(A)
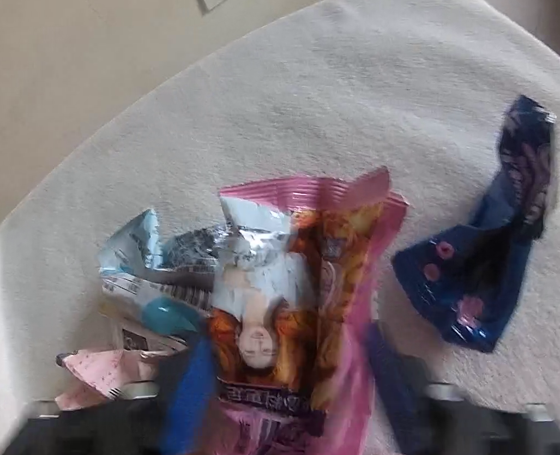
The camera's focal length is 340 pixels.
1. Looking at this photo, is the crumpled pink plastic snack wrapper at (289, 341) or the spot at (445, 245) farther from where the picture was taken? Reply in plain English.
The spot at (445, 245) is further.
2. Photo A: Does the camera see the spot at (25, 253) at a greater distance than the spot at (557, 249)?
yes
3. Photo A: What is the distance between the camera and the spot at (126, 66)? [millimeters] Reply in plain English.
Depth: 511 millimetres.
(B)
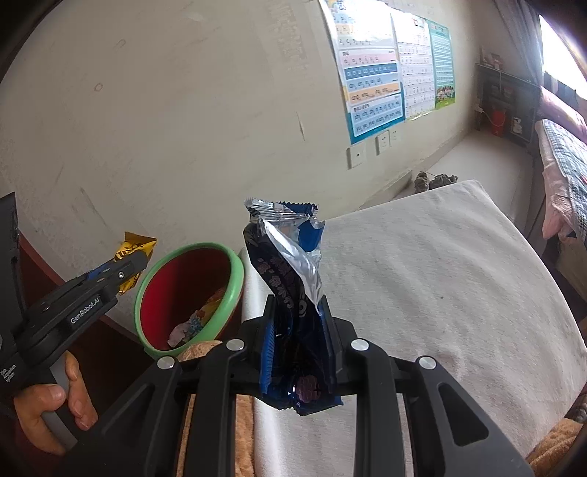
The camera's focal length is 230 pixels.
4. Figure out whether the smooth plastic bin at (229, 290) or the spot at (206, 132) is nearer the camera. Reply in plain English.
The closer one is the smooth plastic bin at (229, 290).
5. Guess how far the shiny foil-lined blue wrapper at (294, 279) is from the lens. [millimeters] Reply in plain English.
It's 92 millimetres away.
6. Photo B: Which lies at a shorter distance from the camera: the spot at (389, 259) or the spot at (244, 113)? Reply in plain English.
The spot at (389, 259) is closer.
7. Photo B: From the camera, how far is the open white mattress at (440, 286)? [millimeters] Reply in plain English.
275 millimetres, roughly.
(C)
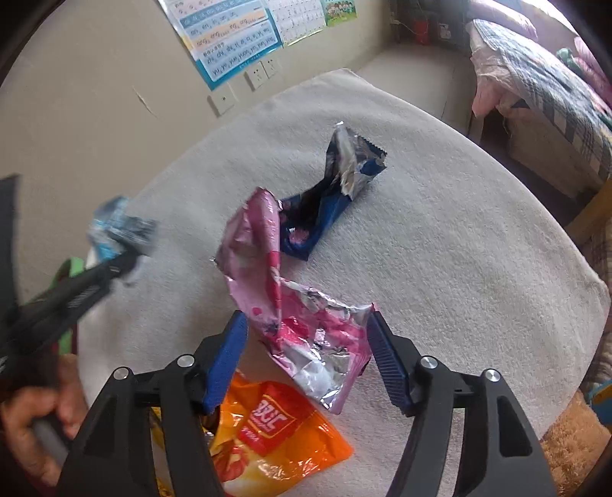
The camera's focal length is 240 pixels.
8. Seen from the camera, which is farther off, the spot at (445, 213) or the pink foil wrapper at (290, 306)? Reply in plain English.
It's the spot at (445, 213).
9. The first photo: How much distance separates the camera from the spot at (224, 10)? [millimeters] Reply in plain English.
606 millimetres.
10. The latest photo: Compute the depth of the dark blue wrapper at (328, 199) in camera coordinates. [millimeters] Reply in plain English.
166 millimetres.
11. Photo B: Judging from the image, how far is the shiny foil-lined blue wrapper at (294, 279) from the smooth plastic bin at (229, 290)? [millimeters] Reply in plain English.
I get 246 millimetres.
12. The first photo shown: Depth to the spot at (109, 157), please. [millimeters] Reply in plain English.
Approximately 239 millimetres.
